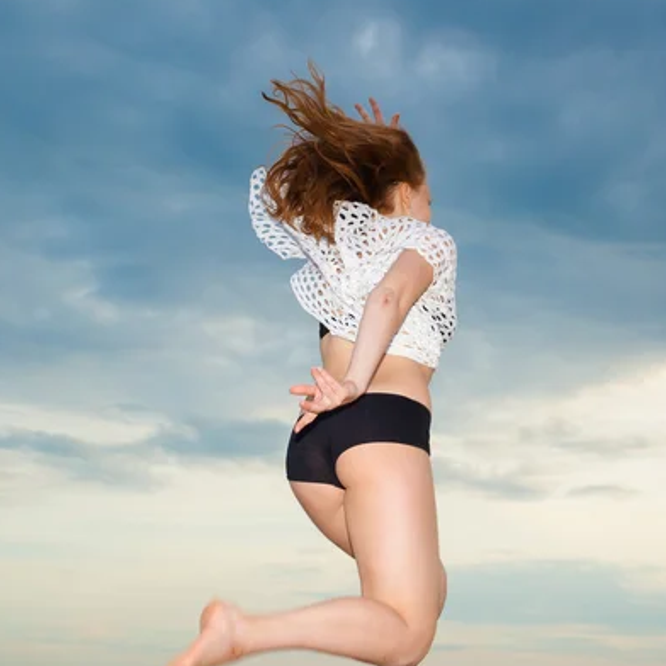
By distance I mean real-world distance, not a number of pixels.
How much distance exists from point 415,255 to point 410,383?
15.0 inches

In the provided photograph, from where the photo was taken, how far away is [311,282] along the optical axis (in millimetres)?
4202

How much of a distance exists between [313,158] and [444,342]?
75 cm

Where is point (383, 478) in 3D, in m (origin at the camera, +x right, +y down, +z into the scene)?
(0.14, 0.41, 3.55)

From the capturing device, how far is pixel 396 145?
164 inches

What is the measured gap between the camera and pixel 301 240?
4.19 m

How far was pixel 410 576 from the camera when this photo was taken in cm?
347

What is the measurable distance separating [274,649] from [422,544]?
1.84ft

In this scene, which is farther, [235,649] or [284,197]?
[284,197]

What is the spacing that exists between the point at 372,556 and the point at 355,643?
31 centimetres

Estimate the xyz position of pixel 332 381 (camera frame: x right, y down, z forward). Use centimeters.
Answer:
(0, 13, 335)

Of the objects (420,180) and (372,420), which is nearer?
(372,420)

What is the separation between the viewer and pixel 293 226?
4.22 m

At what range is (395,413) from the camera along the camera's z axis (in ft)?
11.9

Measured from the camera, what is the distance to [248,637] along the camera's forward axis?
314 cm

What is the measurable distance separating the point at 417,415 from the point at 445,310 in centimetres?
44

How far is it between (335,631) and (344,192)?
1.56 m

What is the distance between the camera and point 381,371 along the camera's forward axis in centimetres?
373

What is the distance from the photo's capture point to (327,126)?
4088 mm

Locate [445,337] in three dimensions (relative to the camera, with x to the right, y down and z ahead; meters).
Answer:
(0.35, 0.01, 3.98)

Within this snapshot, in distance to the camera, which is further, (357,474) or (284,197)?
(284,197)
